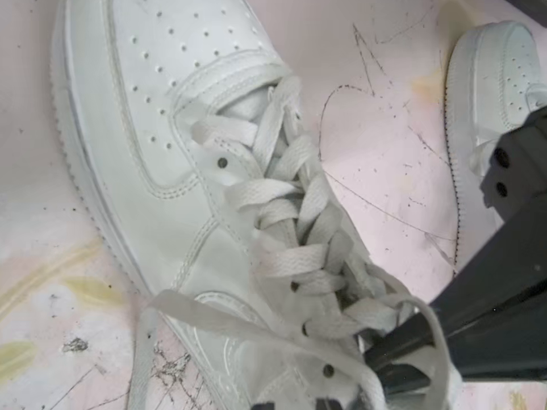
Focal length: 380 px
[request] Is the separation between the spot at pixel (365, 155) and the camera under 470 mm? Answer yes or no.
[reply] yes
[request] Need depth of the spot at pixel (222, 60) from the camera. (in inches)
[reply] 6 in
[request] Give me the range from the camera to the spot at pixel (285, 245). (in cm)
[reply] 14 cm
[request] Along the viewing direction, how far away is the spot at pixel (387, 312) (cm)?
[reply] 13 cm
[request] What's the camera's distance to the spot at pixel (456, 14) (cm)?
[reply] 35 cm
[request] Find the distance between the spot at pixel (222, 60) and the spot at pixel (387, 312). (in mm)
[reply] 112 mm
